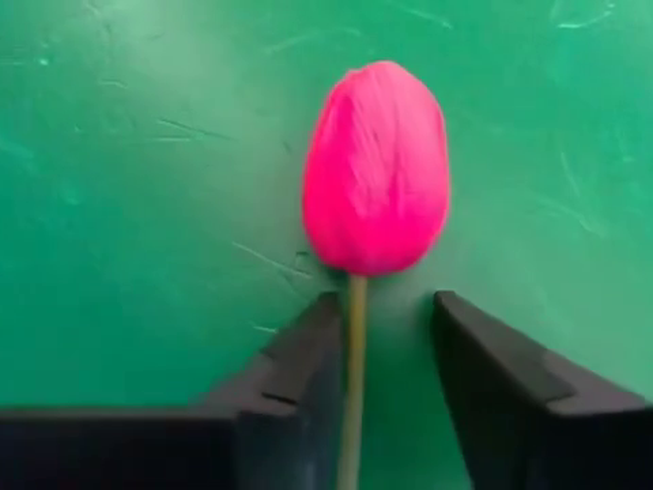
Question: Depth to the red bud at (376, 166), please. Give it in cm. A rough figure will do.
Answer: Around 8 cm

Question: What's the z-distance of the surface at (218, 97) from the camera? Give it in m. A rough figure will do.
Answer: Around 0.11 m

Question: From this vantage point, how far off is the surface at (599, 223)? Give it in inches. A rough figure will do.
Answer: Around 4 in

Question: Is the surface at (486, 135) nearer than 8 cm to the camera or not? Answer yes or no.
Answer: No

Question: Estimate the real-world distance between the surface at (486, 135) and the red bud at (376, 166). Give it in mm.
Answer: Around 39 mm

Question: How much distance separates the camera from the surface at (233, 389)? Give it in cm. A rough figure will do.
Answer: Around 6 cm

